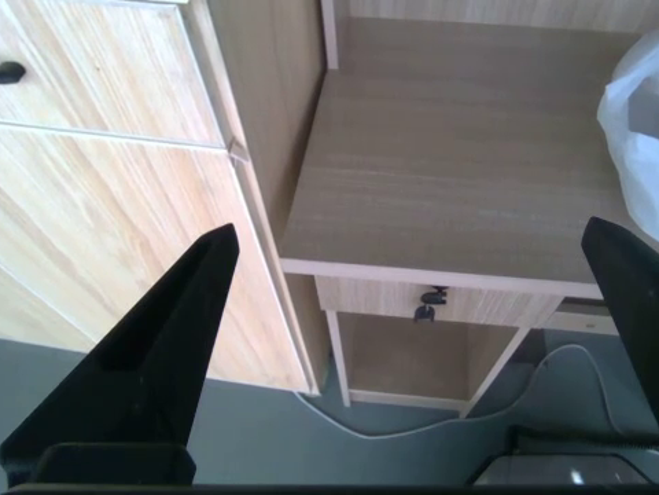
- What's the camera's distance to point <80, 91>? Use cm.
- 40.0 centimeters.
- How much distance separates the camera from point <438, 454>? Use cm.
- 101.2 centimeters.
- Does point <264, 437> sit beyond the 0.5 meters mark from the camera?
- Yes.
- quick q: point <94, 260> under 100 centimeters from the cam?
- Yes.
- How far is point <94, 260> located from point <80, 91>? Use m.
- 0.325 meters.
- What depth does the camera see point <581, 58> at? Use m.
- 0.662 meters.
